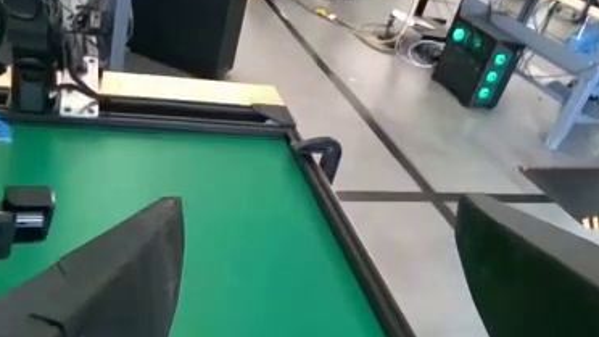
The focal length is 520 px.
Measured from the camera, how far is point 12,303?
0.205 ft

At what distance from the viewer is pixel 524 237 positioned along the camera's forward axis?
8.6cm

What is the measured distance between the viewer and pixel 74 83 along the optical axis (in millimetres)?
712

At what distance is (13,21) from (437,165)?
225.4cm

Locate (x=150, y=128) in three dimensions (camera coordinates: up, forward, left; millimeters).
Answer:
(60, 761, 222)

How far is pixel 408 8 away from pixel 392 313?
452.7cm

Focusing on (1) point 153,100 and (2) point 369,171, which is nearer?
(1) point 153,100

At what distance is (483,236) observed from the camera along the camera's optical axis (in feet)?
0.316

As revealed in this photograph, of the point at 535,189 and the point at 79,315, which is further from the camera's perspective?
the point at 535,189

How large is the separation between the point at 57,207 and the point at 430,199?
6.395 ft

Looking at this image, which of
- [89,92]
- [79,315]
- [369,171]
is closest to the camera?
[79,315]

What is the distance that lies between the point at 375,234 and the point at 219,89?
4.148 feet

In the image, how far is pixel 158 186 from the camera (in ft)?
2.153

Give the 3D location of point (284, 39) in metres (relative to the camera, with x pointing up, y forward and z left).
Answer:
(0.898, 3.596, 0.112)

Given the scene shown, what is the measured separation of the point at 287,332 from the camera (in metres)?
0.518

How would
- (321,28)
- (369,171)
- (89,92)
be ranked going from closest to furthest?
1. (89,92)
2. (369,171)
3. (321,28)

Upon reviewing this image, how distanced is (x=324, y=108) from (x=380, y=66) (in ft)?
3.151

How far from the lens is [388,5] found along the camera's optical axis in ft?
15.628

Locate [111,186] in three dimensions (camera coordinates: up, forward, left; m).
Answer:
(-0.022, 0.633, 0.232)

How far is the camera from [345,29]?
4145mm

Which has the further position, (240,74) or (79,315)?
(240,74)

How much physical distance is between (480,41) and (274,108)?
276.3 cm

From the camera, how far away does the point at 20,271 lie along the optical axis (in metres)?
0.490
